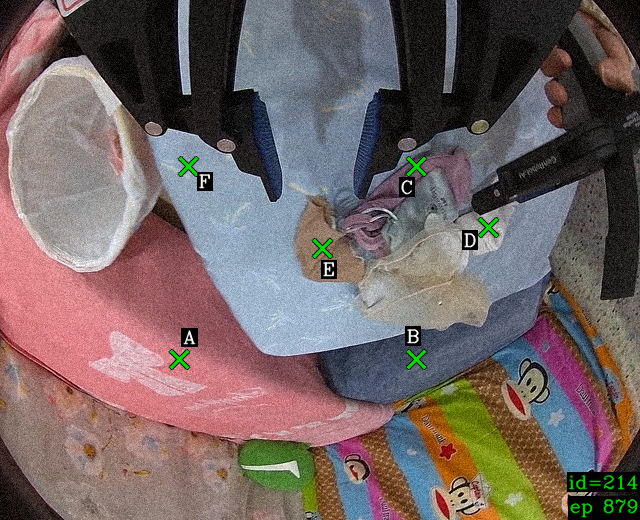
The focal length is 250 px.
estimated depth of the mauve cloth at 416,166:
216 millimetres
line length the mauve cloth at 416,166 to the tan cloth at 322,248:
121 millimetres
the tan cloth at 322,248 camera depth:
236 millimetres
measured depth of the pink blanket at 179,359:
327 millimetres
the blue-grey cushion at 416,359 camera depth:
594 millimetres
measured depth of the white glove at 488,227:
228 millimetres
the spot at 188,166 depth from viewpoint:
194 millimetres
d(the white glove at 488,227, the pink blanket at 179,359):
470 millimetres
